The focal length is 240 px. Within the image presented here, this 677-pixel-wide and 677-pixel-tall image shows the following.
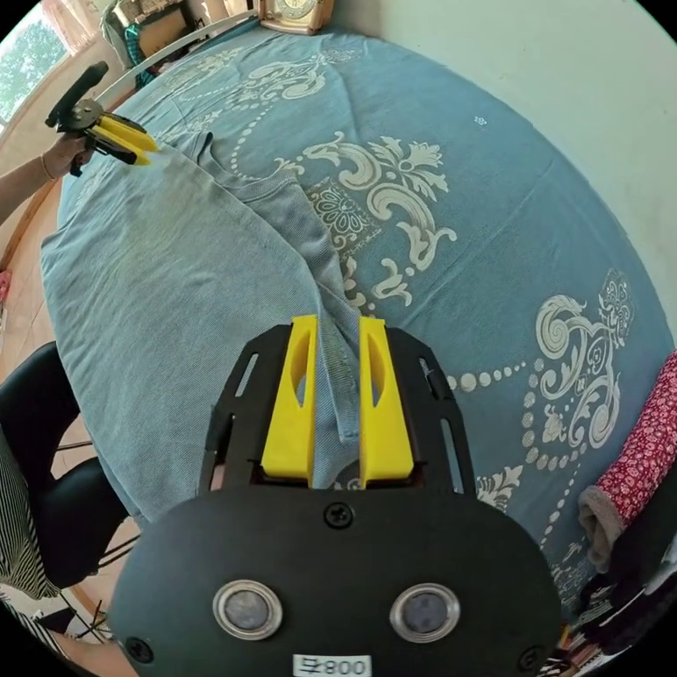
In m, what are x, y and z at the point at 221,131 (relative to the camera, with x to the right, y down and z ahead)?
(-0.270, -0.468, 0.398)

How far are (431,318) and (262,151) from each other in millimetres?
438

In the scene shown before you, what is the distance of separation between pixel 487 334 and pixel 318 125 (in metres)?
0.49

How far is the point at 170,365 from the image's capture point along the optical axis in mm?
305

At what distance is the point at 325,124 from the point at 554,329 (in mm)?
567

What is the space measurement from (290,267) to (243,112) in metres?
0.47

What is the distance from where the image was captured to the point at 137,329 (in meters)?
0.32

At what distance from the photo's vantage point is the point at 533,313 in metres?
0.31

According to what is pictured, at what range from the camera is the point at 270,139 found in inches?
15.06

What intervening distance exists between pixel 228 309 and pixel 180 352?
0.320 feet

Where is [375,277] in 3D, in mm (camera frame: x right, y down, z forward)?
(53, -86, 336)

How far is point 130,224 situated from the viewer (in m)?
0.34

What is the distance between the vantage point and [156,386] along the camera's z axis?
0.31 meters

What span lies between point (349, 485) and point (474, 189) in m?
0.50

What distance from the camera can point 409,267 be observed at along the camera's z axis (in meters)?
0.34

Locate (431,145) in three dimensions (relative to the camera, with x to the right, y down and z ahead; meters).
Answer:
(0.177, -0.362, 0.355)

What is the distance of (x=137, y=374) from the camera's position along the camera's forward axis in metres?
0.32

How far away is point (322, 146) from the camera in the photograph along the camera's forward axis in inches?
14.58
